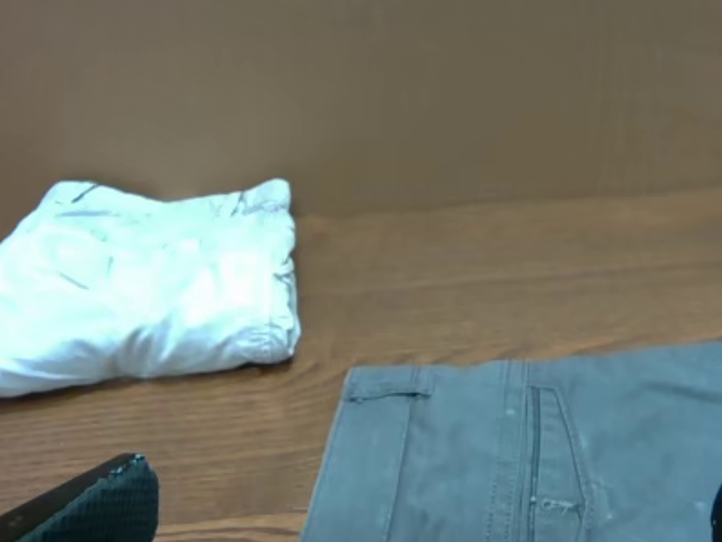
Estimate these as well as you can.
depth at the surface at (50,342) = 404 millimeters.
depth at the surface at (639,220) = 542 millimeters.
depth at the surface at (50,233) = 517 millimeters.
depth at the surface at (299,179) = 606 millimeters.
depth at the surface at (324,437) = 347 millimeters.
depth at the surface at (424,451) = 326 millimeters.
